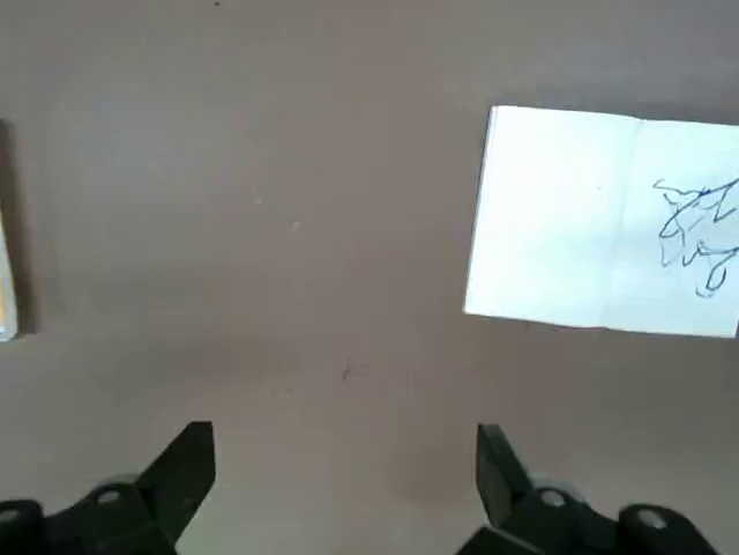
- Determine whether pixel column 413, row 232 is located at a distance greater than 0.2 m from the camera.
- yes
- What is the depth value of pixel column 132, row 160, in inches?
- approximately 18.3 in
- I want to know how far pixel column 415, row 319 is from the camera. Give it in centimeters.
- approximately 48.6 cm
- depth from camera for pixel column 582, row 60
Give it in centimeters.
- approximately 42.2 cm
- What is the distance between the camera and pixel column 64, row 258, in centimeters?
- approximately 49.2 cm
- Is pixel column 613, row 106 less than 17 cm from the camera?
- no
